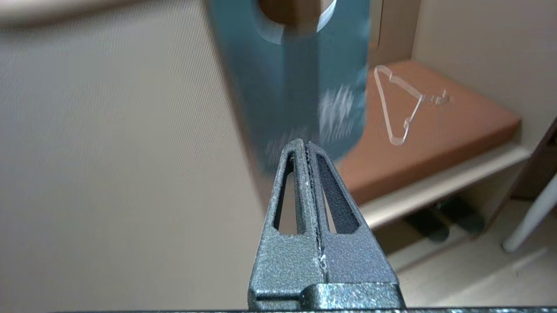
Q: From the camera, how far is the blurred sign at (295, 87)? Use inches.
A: approx. 7.0 inches
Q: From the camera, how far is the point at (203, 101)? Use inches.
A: approx. 8.8 inches
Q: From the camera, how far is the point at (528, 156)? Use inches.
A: approx. 29.9 inches
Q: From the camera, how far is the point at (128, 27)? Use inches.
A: approx. 7.0 inches
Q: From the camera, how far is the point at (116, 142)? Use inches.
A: approx. 8.5 inches
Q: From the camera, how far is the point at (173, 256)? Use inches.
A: approx. 12.5 inches
